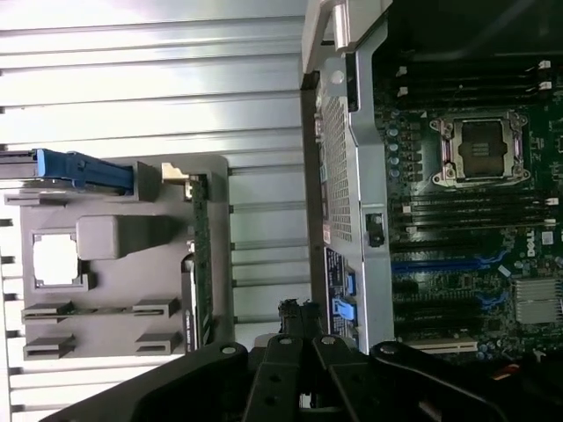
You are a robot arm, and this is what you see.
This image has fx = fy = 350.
1. Depth to the gpu at (201, 255), please. In centimeters, please.
29.6
2. How far does the surface at (247, 280) sit from the gpu at (201, 255), in centimeters?
8.7
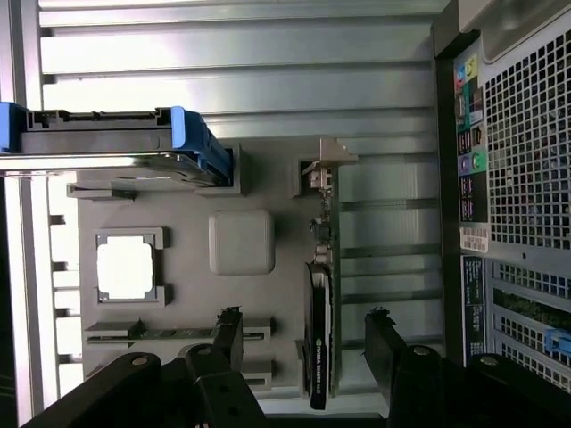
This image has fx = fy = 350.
3. Depth to the memory stick at (170, 334), please. In centimeters, please.
27.7
4. How far does the tray at (240, 193) sit from the memory stick at (170, 334), in centimeters?
12.7
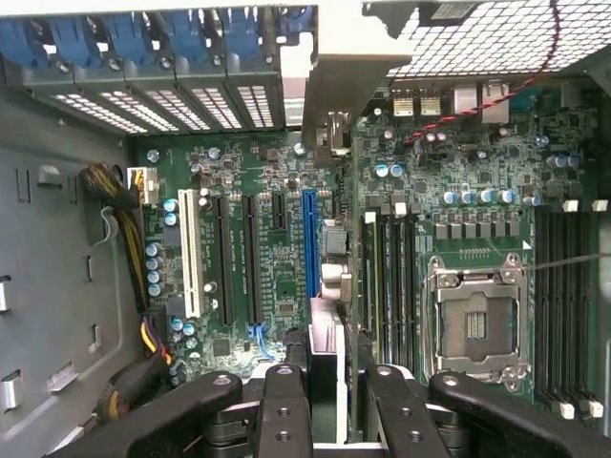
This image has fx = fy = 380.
5. Depth to the gpu at (329, 191), please. In centimeters, please.
26.0
6. How far does the surface at (199, 322) sit from the green motherboard at (276, 277), in centimeters?
6.3
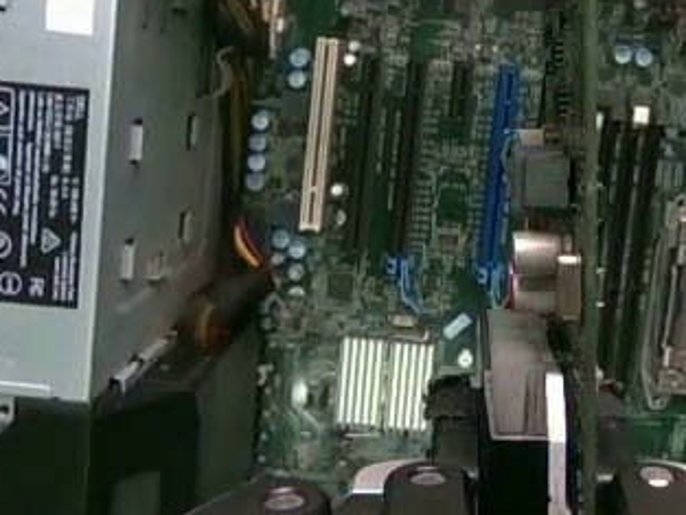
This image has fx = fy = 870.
7. Depth to the surface at (380, 119), please. In centimeters, please.
38.9
8. How far does the surface at (380, 119) sit from the surface at (347, 342), in centimeters?
10.3
